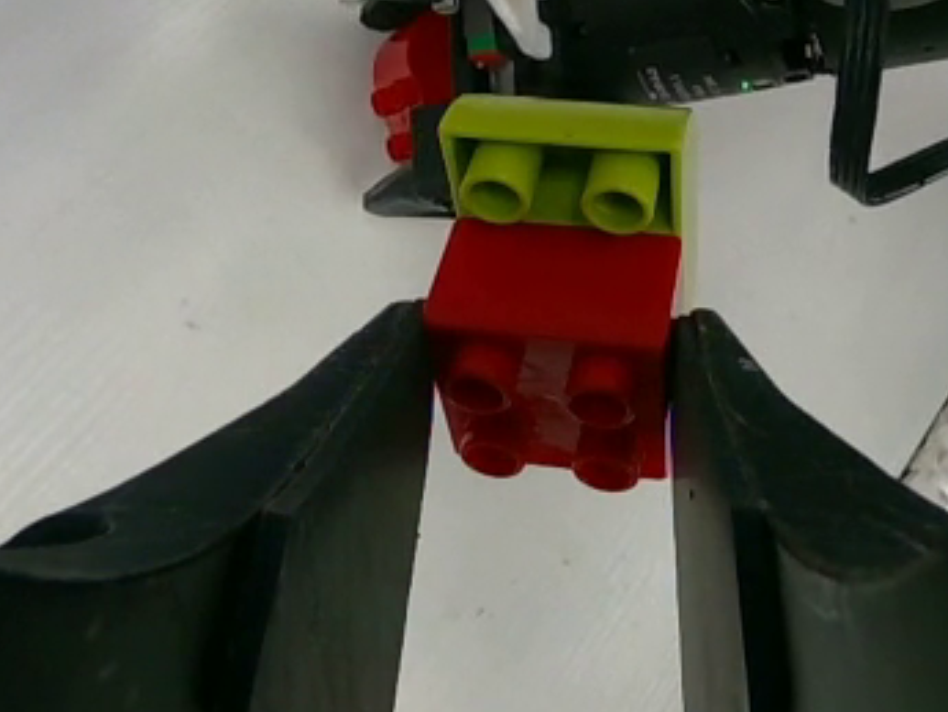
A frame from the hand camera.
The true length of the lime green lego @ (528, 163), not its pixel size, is 3 centimeters.
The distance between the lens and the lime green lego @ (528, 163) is 14 centimeters.
